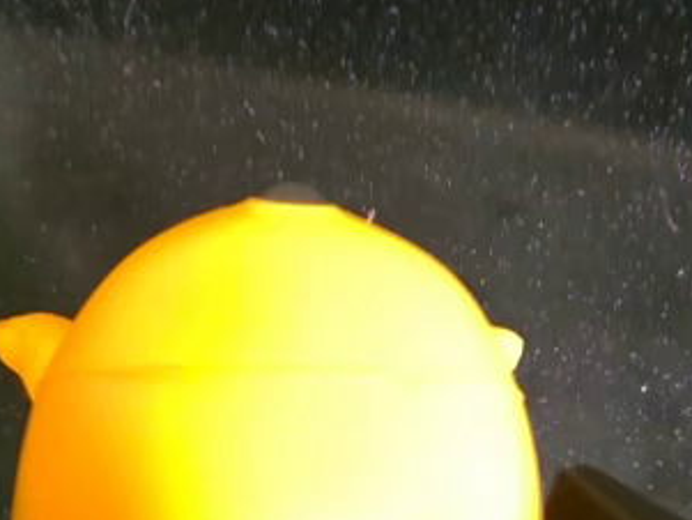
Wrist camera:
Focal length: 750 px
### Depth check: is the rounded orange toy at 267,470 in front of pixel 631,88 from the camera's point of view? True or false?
true

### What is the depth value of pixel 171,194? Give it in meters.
0.214

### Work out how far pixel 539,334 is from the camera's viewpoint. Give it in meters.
0.218

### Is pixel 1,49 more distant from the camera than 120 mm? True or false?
true

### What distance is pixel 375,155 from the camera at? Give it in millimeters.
228

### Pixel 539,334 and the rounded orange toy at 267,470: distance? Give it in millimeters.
154

